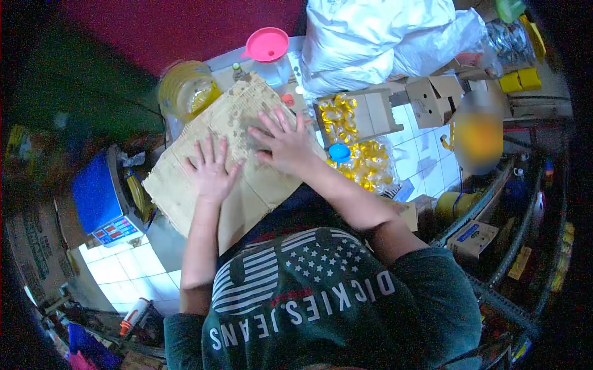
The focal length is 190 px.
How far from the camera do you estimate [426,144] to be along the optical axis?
911 millimetres

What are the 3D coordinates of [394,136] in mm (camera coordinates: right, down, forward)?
(572, -233, 903)

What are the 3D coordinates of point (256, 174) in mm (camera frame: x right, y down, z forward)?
(-76, -12, 427)

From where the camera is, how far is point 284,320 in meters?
0.159

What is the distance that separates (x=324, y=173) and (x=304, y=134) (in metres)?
0.106

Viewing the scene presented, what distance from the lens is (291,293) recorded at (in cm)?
18.2

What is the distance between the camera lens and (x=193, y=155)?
400 millimetres

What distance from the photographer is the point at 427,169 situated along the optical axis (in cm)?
93.5

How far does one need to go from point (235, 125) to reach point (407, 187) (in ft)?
3.109

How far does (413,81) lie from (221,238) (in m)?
1.133

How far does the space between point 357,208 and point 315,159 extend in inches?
4.89

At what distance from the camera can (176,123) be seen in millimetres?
668

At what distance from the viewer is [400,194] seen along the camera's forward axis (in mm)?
909

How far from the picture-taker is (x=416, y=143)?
2.977 ft

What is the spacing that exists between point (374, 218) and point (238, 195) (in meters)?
0.294

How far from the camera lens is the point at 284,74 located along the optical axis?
1.943ft

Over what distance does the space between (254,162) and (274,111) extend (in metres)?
0.124

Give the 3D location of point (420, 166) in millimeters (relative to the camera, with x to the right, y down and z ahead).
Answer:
(767, -75, 924)
